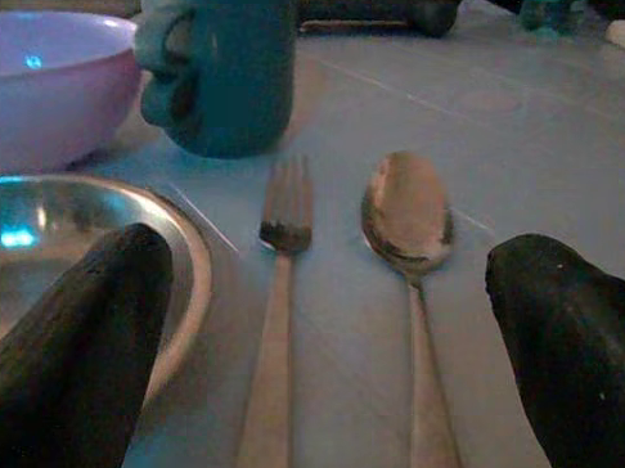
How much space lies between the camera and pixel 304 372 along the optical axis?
0.508ft

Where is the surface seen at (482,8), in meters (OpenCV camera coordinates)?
(0.213, -0.284, 0.655)

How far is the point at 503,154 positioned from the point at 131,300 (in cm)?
26.4

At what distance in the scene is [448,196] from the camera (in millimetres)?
253

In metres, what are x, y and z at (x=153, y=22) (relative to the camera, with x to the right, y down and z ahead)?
(-0.068, -0.090, 0.217)

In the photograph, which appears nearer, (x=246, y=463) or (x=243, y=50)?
(x=246, y=463)

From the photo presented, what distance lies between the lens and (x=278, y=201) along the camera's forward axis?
0.233m

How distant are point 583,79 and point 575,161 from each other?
18.2cm

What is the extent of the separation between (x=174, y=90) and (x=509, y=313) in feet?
0.603

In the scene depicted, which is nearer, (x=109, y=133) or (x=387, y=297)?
(x=387, y=297)

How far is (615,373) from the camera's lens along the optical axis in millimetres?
65

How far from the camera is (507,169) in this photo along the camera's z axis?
0.283m

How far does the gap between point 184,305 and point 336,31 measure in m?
0.447

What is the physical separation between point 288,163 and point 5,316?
0.151 meters

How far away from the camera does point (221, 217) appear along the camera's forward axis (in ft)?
0.733

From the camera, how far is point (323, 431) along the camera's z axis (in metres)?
0.138

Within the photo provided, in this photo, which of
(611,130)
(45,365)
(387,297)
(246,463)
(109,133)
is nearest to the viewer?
(45,365)

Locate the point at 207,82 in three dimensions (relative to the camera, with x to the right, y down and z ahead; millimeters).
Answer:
(-49, -71, 239)

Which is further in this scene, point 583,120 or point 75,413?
point 583,120

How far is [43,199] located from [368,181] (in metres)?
0.148

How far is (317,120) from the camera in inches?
12.73

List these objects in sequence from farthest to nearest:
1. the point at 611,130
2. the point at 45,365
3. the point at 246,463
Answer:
the point at 611,130
the point at 246,463
the point at 45,365

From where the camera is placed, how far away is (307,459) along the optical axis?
0.131 m
